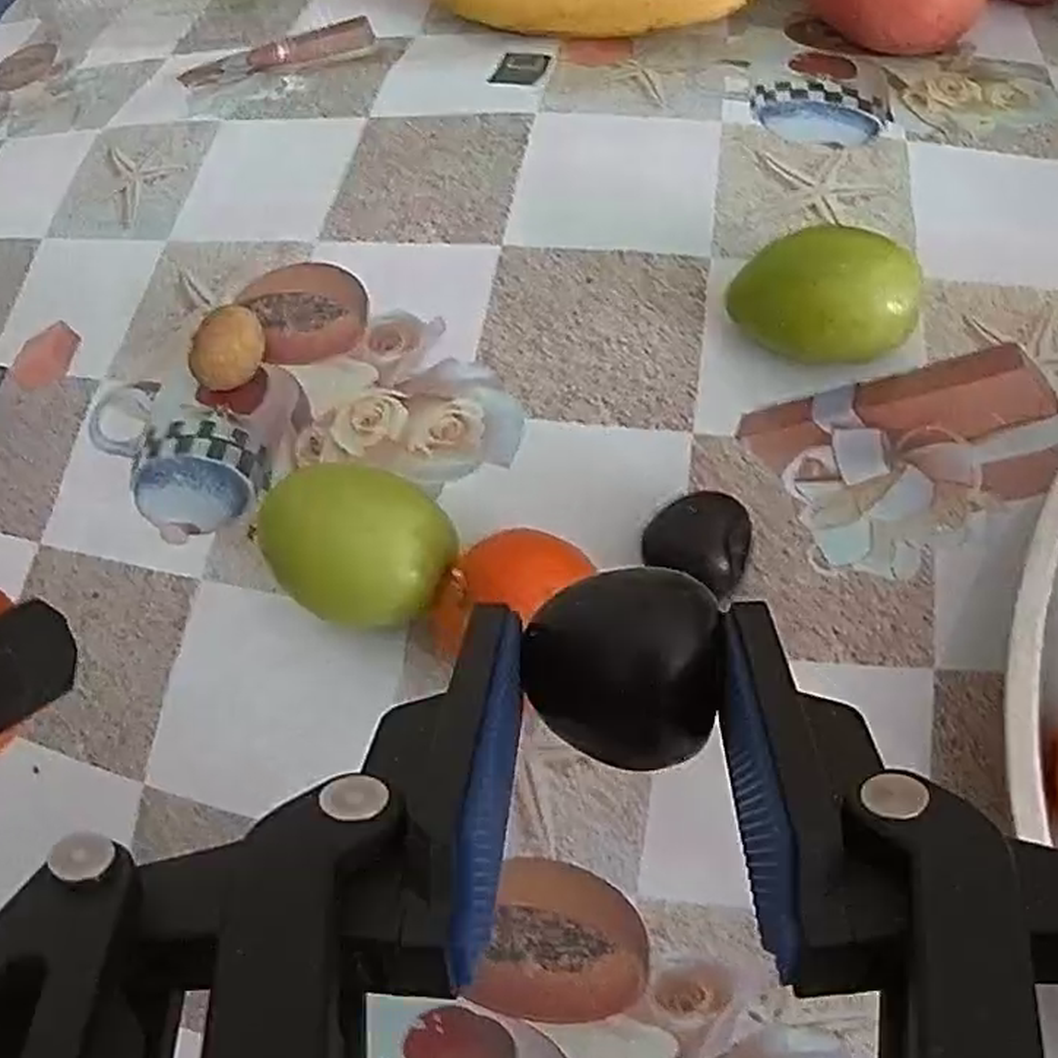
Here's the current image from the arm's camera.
Input: To place the green fruit near column 820, row 295 at the horizontal centre of the image, should we move it left or right?
(A) left
(B) right
Output: A
Input: Would the green fruit near column 820, row 295 turn out narrow enough for fingers spreading to 6cm?
(A) No
(B) Yes
Output: B
Input: For the green fruit near column 820, row 295 to reach the location of the tangerine near column 512, row 566, what distances along the camera's left/right, up/down and forward/back are needed?
(A) 8cm to the left; 6cm up; 3cm back
(B) 8cm to the left; 6cm down; 3cm back
(C) 8cm to the right; 6cm up; 3cm back
(D) 8cm to the right; 6cm down; 3cm back
Output: B
